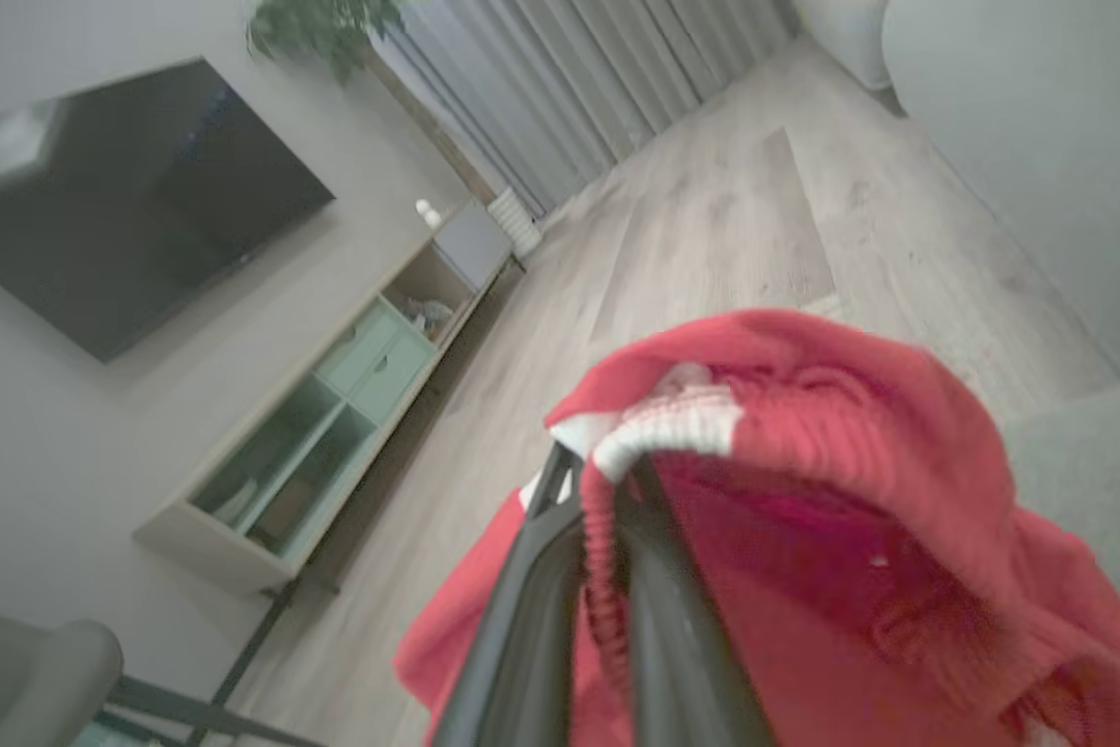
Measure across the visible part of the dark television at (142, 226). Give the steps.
True size ~ 73.8 cm
Endpoints: (53, 102), (193, 297)
Size in pixels = sqrt((193 - 53)**2 + (297 - 102)**2) = 240 px
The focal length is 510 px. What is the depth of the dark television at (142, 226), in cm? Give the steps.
Depth = focal length * true size / size in pixels = 510 * 73.8 / 240 = 156.8 cm
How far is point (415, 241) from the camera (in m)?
2.68
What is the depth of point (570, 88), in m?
3.16
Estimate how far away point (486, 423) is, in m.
1.69
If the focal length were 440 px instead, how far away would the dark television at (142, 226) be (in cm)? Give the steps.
Depth = focal length * true size / size in pixels = 440 * 73.8 / 240 = 135.3 cm
